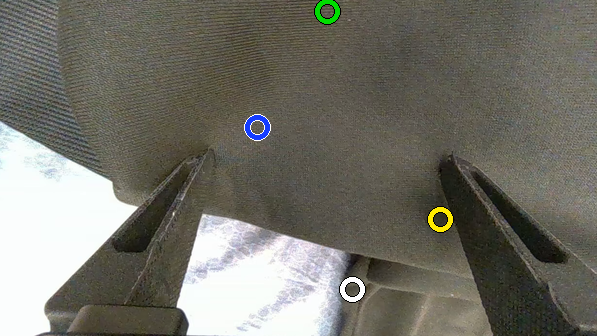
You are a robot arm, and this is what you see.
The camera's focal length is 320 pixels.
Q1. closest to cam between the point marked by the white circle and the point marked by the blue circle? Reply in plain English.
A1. The point marked by the blue circle, by the look of it.

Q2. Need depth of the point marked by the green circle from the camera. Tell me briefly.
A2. 12.4 centimetres.

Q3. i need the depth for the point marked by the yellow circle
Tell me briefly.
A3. Depth: 13.8 centimetres.

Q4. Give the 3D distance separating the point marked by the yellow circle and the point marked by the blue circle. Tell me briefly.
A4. Roughly 8.9 centimetres in a straight line.

